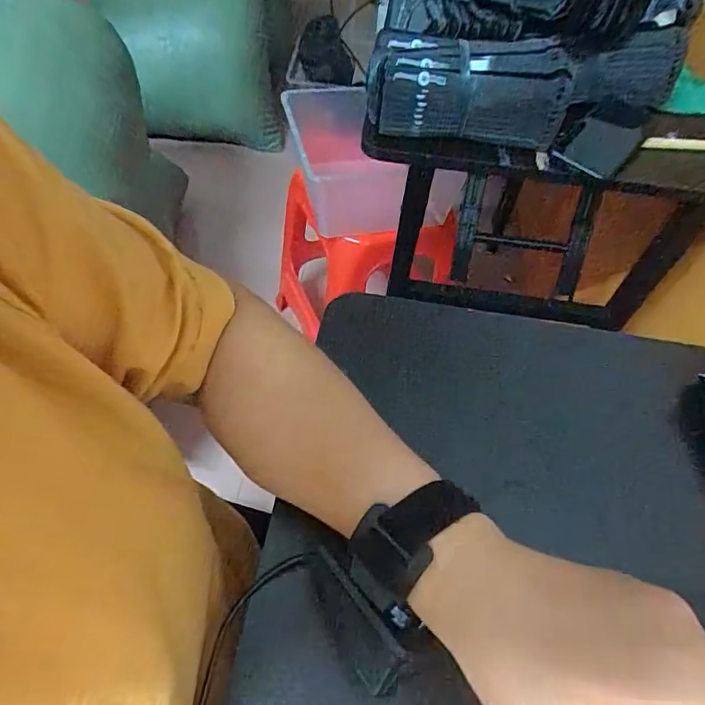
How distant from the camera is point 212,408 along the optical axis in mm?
305

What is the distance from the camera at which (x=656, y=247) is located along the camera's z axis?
25.19 inches

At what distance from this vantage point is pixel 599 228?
0.63 metres

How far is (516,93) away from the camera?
518 mm

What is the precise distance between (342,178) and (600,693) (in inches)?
43.05

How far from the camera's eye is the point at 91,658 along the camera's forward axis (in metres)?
0.18

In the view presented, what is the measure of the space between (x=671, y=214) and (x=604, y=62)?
0.671 feet

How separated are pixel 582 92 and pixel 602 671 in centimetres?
64.1

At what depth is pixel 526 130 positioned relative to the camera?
1.768 ft

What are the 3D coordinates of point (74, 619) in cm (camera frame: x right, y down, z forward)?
(-10.0, 9.6, 17.5)

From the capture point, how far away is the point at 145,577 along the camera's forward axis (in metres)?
0.21

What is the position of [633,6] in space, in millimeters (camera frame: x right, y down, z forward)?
(350, -431, 589)

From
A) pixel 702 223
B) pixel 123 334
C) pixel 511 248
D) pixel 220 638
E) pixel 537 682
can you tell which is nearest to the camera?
pixel 537 682

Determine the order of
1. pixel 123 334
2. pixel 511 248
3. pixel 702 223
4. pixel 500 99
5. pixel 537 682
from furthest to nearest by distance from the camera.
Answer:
pixel 511 248, pixel 702 223, pixel 500 99, pixel 123 334, pixel 537 682

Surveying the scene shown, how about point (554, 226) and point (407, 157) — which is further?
point (554, 226)

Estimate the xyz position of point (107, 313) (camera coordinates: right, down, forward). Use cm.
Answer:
(-11.0, -1.7, 21.6)

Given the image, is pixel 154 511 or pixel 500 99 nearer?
pixel 154 511

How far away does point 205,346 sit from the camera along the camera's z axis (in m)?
0.28

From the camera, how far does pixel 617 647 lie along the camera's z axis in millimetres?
170

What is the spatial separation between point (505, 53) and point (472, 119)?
0.07 meters

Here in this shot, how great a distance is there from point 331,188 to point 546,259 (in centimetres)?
63.1

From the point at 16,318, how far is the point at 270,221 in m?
1.34
